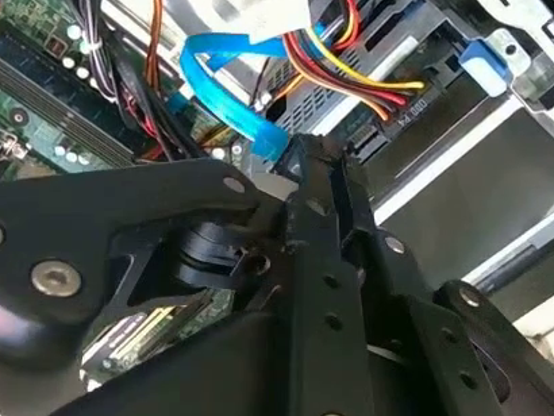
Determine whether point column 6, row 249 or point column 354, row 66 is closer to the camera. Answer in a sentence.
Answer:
The closer one is point column 6, row 249.
